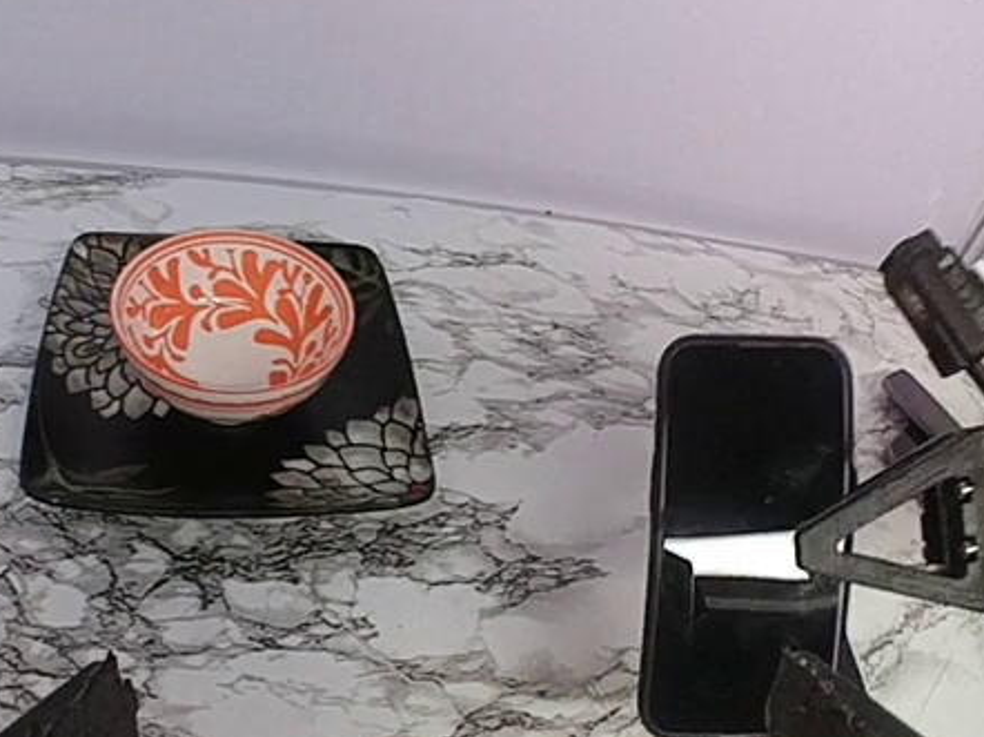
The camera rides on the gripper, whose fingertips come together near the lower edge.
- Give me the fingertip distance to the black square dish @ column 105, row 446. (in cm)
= 28.3
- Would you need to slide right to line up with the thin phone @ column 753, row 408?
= yep
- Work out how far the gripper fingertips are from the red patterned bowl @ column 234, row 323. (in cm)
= 31.6
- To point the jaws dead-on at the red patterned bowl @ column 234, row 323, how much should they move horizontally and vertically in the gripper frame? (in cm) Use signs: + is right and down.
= [-11.1, 7.4]
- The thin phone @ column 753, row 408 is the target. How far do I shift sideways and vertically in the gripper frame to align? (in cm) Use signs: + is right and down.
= [11.1, 4.8]
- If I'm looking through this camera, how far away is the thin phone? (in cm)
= 25.7
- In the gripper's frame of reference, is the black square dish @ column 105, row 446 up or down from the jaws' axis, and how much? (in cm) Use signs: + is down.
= 10.2
